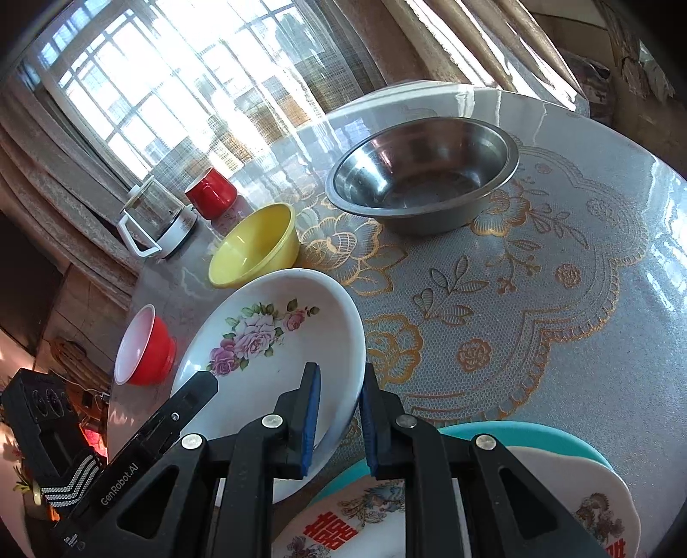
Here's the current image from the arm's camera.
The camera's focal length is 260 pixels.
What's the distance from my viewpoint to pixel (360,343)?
11.3 cm.
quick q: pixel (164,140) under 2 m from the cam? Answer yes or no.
Yes.
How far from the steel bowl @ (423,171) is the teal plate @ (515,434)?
24.5 cm.
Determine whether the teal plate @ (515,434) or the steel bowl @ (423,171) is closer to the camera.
The teal plate.
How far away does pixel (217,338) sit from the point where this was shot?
18.3 cm.
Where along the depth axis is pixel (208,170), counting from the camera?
43.2 cm.
